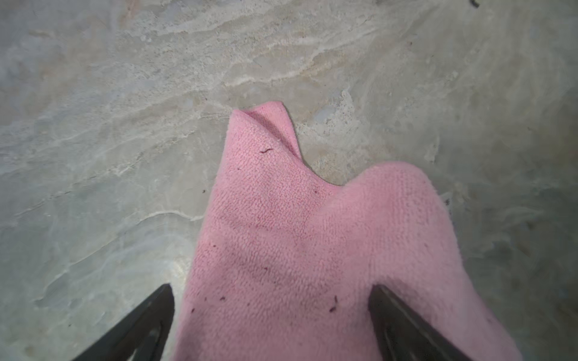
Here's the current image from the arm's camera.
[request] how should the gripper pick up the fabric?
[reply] pinch a raised fold between the fingers and lift it gently.
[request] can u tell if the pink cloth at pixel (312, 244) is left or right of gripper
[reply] right
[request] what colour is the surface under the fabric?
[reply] it's a mottled grey with a slightly greenish tint.
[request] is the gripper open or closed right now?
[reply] it's open
